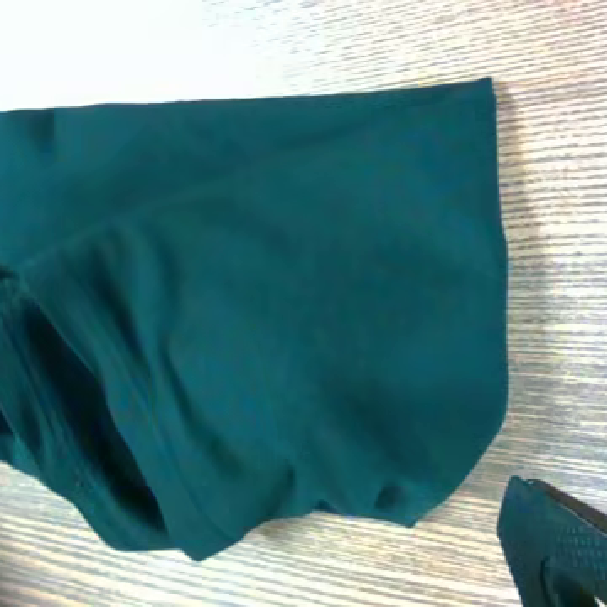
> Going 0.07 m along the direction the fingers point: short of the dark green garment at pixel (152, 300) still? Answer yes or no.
Yes
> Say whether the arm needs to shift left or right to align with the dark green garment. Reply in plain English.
Left for the dark green garment.
